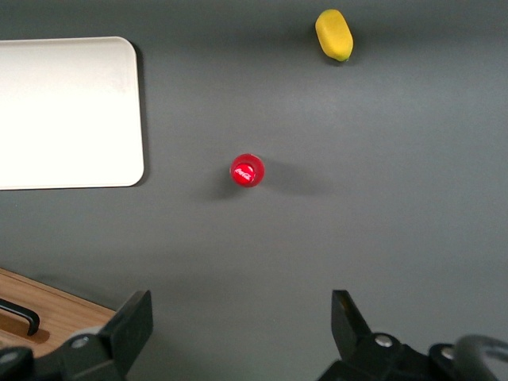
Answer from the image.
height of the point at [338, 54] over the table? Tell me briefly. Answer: Relative to the table, the height of the point at [338, 54] is 4 centimeters.
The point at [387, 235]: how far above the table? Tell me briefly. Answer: The point at [387, 235] is 0 centimeters above the table.
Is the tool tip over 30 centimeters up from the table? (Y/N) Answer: Y
